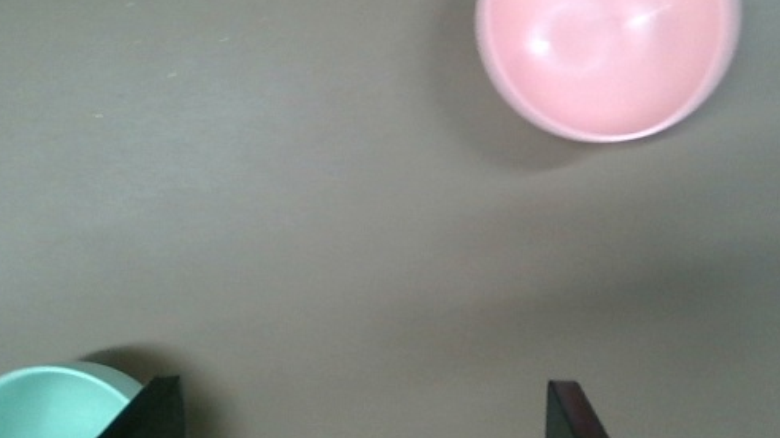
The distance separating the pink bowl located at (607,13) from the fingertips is twelve inches.
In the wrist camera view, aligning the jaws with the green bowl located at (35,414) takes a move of nine inches left and five inches down.
